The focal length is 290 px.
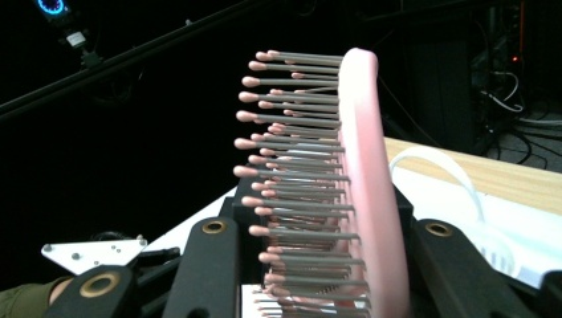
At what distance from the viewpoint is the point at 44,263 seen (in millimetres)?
908

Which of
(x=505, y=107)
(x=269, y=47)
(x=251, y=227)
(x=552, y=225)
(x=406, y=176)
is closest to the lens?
(x=251, y=227)

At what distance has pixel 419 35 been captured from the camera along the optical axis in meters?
1.107

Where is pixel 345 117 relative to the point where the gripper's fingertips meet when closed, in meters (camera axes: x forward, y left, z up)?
(-0.042, -0.007, 0.017)

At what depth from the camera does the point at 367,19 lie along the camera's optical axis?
1.159 meters

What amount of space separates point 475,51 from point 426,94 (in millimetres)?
238

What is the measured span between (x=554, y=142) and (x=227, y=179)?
135.9 centimetres

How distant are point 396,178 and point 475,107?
3.200 ft

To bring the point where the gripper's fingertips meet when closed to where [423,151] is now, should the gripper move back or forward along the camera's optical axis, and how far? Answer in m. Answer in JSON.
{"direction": "forward", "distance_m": 0.120}

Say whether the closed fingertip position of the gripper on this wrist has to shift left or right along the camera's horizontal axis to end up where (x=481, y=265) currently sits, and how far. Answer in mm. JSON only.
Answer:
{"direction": "right", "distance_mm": 32}

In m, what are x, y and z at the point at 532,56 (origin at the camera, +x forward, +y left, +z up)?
(1.300, -1.142, 0.466)

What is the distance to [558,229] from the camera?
0.296m

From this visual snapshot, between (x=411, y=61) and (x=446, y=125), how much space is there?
314 mm

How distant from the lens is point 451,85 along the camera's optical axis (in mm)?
1145

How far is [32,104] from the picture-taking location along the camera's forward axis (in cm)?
79.0

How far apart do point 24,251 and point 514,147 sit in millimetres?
1867

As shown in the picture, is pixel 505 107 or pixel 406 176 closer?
pixel 406 176

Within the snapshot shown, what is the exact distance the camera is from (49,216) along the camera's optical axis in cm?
89.2

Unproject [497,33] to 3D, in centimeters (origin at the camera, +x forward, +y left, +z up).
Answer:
(122.6, -93.1, 53.7)

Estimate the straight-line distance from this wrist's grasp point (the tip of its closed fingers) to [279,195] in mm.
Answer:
35

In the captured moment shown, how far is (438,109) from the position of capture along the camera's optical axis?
123.5 cm

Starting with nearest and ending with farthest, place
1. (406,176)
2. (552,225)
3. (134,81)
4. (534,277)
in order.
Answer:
1. (534,277)
2. (552,225)
3. (406,176)
4. (134,81)

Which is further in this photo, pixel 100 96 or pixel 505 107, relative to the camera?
pixel 505 107

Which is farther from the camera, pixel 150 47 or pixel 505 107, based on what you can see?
pixel 505 107

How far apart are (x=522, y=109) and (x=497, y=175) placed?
1.177 meters

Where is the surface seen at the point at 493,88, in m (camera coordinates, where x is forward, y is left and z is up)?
(1.221, -0.911, 0.302)

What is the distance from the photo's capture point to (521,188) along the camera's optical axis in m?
0.358
